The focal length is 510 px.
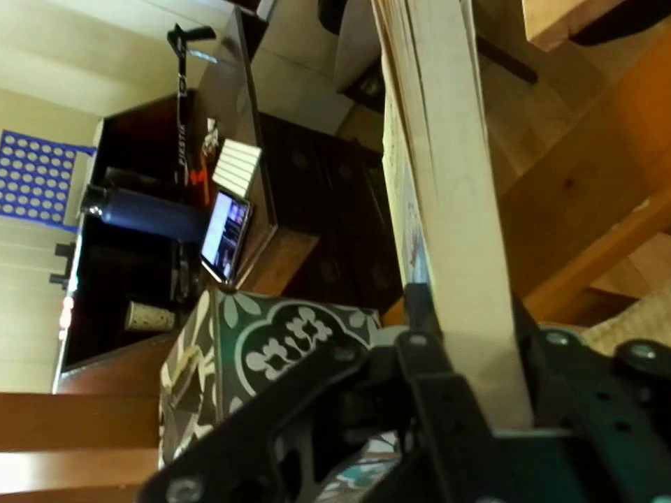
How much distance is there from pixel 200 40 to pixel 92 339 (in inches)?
36.43

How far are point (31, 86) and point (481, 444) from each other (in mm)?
2101

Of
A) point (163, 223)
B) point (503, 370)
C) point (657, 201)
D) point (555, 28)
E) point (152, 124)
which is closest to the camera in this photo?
point (503, 370)

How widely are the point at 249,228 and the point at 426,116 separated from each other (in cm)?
100.7

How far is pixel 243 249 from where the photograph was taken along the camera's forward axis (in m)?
1.13

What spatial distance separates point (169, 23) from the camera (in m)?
1.75

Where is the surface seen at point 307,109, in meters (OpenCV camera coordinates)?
(-0.113, -0.582, 2.113)

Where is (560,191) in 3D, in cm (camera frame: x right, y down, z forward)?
(11.9, -3.2, 26.4)

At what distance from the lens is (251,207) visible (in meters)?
1.10

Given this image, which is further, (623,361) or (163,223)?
(163,223)

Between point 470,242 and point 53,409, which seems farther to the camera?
point 53,409

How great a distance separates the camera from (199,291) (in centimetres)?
130.9

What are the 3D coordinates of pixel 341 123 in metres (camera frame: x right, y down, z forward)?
(0.027, -0.547, 2.191)

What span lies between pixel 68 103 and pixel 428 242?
205.1 centimetres

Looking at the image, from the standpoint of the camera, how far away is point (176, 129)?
1.75 m

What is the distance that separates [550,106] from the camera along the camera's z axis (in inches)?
52.52

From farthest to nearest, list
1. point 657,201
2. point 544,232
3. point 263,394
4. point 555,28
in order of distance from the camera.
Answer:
1. point 555,28
2. point 544,232
3. point 657,201
4. point 263,394

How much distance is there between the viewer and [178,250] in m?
1.45

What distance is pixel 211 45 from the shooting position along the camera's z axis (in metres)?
1.64

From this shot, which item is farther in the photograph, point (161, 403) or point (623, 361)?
point (161, 403)

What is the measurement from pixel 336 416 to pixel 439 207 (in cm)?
5.9

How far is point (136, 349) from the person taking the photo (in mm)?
1081

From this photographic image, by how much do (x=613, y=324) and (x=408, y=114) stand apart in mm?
262
